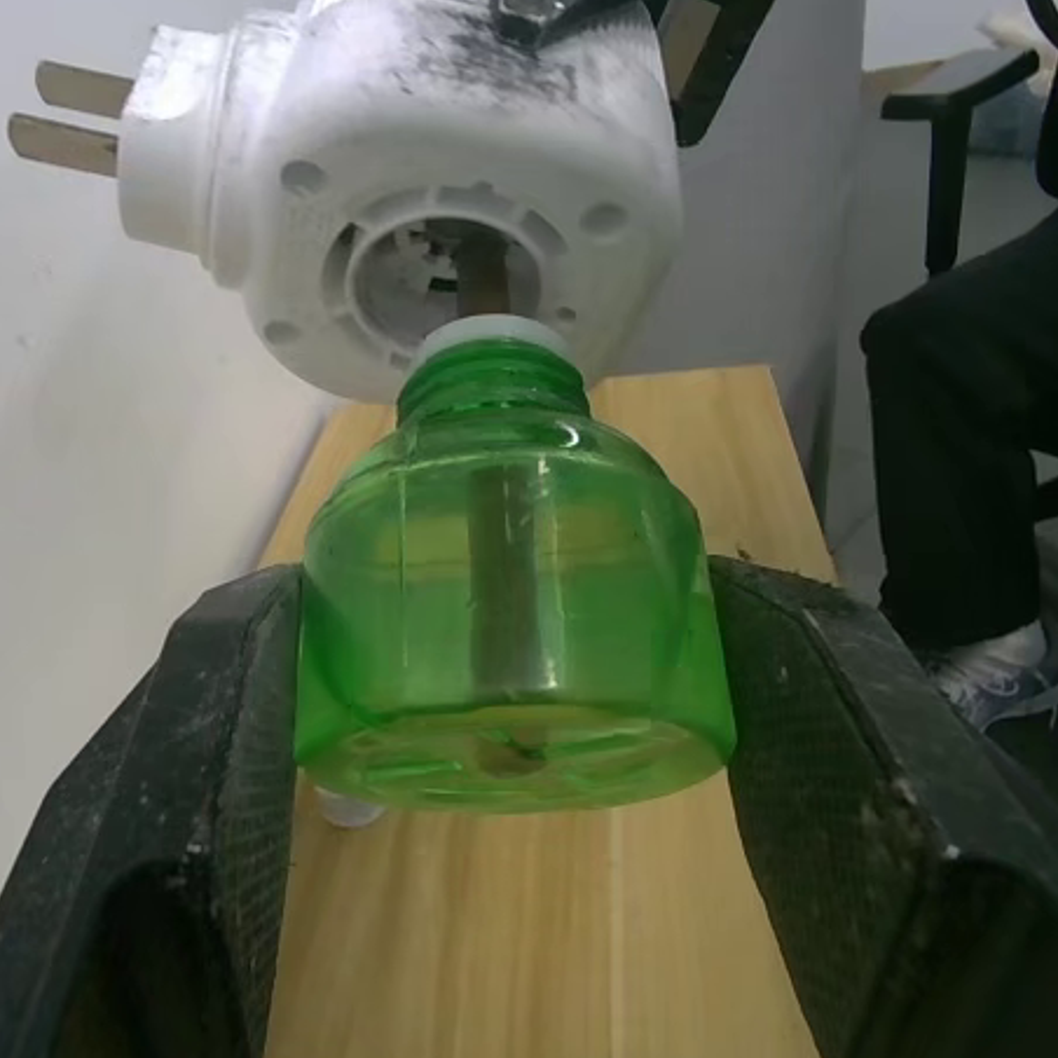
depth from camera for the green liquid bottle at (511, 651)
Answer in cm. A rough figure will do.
8

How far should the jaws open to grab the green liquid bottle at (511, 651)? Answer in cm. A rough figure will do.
4

